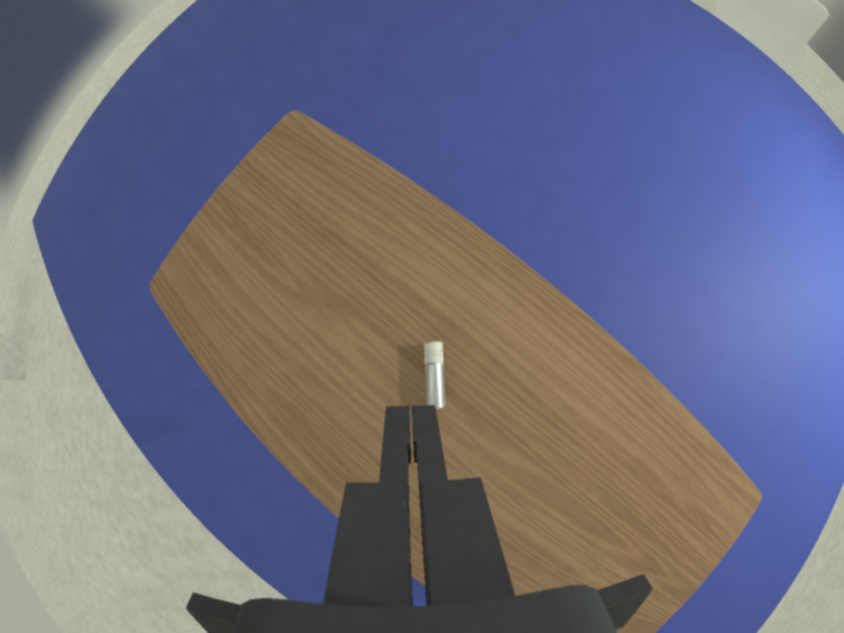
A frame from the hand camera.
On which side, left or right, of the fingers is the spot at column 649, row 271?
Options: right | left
right
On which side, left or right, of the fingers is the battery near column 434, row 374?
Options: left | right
right
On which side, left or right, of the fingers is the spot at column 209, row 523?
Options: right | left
left
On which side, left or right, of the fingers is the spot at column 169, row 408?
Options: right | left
left
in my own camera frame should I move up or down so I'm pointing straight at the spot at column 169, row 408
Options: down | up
down
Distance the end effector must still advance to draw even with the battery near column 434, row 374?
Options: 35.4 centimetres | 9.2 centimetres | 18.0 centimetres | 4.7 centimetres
9.2 centimetres
